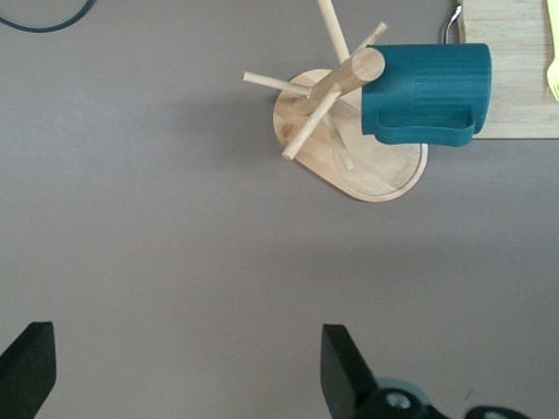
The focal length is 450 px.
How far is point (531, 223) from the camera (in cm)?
61.5
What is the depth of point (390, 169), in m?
0.607
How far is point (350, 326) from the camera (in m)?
0.629
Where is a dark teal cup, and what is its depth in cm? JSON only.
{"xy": [428, 98], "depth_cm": 35.4}
